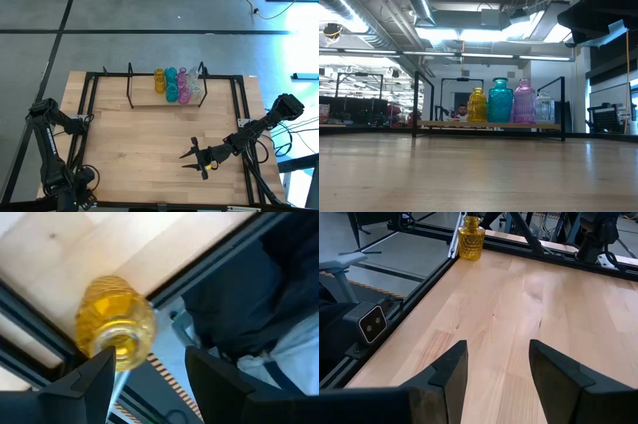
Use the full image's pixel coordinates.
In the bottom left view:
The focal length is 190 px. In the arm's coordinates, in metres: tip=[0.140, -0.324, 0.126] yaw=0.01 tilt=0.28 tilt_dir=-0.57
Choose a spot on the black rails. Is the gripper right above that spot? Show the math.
Black rails: at (13, 313)
Going straight down, the gripper lands at: (137, 326)
Gap right in the picture ≈ -0.113 m
Gap up in the picture ≈ -0.022 m, ignoring height (the point only appears above the landing spot because of the viewpoint)
Picture right, in the arm's axes = (cos(yaw), sin(yaw)) = (cos(0.01), sin(0.01)) = (1.000, 0.010)
Picture up, in the arm's axes = (-sin(yaw), cos(yaw)) = (-0.010, 1.000)
Move = gap right × picture right + gap up × picture up = -0.113 × (1.000, 0.010) + (-0.022) × (-0.010, 1.000) = (-0.113, -0.023) m
New position = tip + move = (0.140, -0.324) + (-0.113, -0.023) = (0.027, -0.347) m
Length of the move = √((-0.113)² + (-0.023)²) = 0.115 m
Lined up (within 0.02 m)? 0.115 ≥ 0.02, so no
